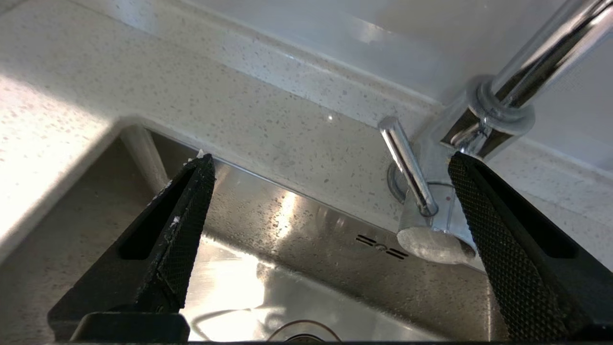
1. I need to know which is nearer the camera, the spot at pixel (105, 299) or the spot at pixel (58, 221).
spot at pixel (105, 299)
2. How far from the spot at pixel (464, 46) is the spot at pixel (448, 47) (cm)? Leave out the unit.
1.1
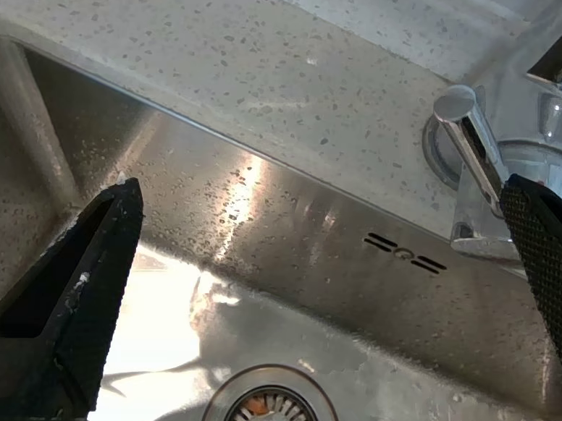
3. I need to know which is nearer the camera, the spot at pixel (195, 381) or the spot at pixel (23, 117).
spot at pixel (23, 117)
4. How far from the spot at pixel (426, 1) is the spot at pixel (23, 117) (cm)? Leave out the unit.
24.4
